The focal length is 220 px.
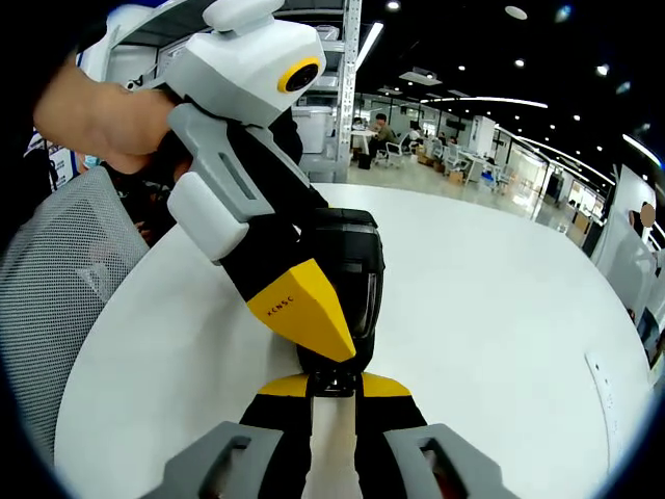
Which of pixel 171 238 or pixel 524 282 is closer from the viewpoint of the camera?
pixel 524 282

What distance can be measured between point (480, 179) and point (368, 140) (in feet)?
8.29

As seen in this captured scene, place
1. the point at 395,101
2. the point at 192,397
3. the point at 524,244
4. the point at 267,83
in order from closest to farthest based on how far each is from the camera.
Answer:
1. the point at 267,83
2. the point at 192,397
3. the point at 524,244
4. the point at 395,101

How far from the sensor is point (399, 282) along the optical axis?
21.2 centimetres

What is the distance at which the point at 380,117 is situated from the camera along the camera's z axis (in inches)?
166.74

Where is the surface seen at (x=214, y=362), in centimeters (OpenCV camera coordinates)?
(-8.6, 6.9, 13.0)

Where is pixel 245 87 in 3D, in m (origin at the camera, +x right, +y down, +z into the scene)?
(-0.039, -0.077, 0.066)

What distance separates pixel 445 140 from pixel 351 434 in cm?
612.3

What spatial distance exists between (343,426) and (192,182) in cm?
14.5

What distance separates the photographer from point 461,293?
0.657ft

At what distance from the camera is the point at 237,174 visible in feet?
0.29

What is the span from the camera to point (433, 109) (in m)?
4.36

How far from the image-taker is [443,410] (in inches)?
4.31

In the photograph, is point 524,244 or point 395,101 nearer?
point 524,244

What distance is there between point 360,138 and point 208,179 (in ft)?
15.01

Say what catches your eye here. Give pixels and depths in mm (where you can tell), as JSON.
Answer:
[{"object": "grey mesh chair", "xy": [62, 303]}, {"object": "case", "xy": [347, 265], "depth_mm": 94}]

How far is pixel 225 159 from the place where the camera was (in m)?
0.08

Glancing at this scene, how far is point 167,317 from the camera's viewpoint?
0.501 ft
